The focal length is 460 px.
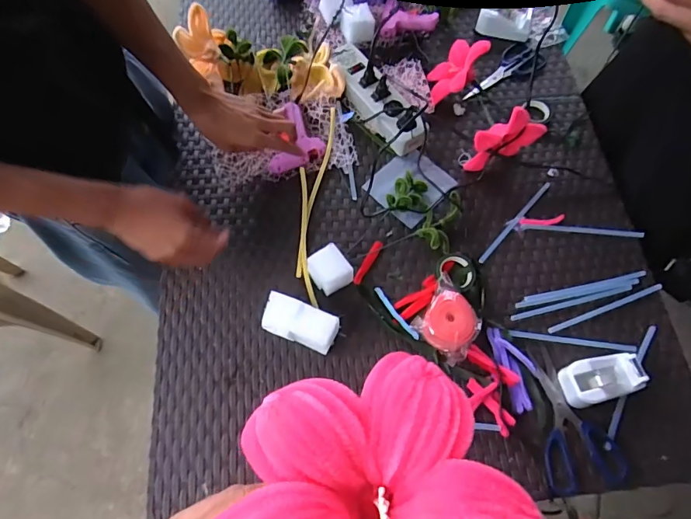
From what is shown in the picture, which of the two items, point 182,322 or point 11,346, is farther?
point 11,346

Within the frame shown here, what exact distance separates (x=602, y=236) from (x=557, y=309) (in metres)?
0.15

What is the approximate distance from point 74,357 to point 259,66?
1025 mm

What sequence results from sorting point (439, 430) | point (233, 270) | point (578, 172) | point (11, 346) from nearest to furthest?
point (439, 430) → point (233, 270) → point (578, 172) → point (11, 346)

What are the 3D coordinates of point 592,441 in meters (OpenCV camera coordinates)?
(0.318, 0.235, 0.590)

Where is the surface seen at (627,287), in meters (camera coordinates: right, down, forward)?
(0.418, 0.041, 0.677)

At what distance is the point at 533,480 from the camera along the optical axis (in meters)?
0.56

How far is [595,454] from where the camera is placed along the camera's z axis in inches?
22.94

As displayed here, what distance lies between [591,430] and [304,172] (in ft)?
1.81

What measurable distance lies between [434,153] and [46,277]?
4.385 ft

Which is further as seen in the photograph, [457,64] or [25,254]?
[25,254]

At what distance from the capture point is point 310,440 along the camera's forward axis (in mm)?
160

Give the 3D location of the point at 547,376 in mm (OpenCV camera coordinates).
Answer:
(278, 161, 629)

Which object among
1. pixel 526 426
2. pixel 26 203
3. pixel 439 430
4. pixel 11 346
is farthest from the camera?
pixel 11 346

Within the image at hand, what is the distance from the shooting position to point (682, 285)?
1032 mm

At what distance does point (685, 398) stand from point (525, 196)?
357mm

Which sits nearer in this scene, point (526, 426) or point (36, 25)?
point (36, 25)

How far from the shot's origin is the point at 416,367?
17.6 cm

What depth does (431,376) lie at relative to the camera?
0.17 m

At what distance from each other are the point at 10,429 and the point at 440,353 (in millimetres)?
1255

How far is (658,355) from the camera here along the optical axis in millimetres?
651

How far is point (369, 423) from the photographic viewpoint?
6.50 inches

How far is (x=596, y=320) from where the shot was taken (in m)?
0.66
